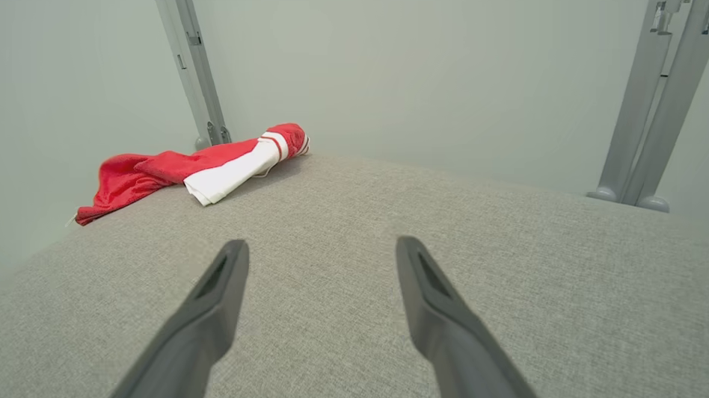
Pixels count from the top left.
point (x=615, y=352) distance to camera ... 214 mm
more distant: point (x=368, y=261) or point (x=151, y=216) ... Point (x=151, y=216)
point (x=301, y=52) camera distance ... 850 mm
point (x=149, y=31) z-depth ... 848 mm
